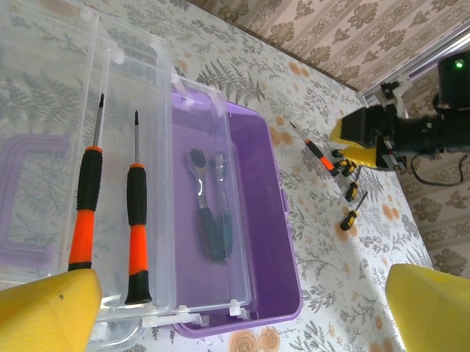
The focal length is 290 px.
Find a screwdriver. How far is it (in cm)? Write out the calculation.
Location: (92, 159)
Edges: (79, 181), (99, 183)
Apparent span = sqrt((99 - 79)^2 + (183 - 181)^2) = 20 px
Real span ≈ 1.2 cm
Distance from the camera = focal length * real span / apparent span = 290 * 1.2 / 20 = 17.4 cm
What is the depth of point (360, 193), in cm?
63.3
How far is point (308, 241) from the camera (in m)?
0.464
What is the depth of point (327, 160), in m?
0.586
